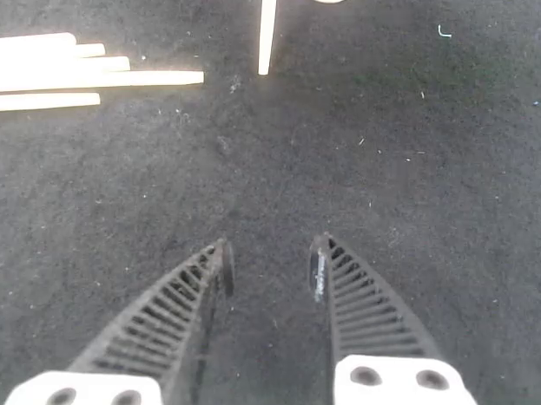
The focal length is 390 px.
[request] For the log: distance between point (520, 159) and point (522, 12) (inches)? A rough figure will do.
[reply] 2 in
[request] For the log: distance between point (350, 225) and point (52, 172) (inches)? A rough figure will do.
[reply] 3 in
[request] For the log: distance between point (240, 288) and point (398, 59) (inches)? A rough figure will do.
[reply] 3 in
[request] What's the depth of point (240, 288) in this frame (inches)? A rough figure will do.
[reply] 4 in
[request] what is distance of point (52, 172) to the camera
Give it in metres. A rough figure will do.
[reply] 0.09 m
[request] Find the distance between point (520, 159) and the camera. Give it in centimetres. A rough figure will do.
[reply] 11 cm
